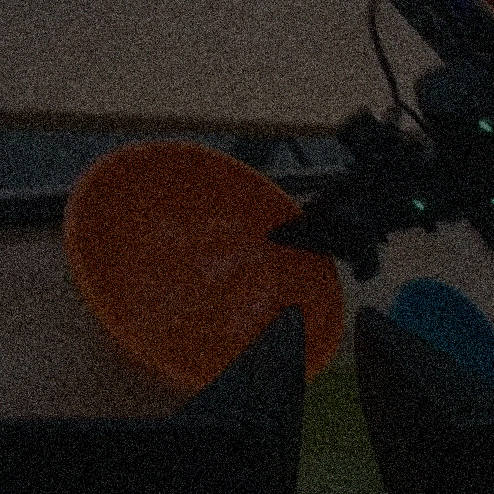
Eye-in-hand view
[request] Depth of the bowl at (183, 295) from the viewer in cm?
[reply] 39.2 cm or so.
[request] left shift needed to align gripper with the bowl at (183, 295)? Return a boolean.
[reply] True
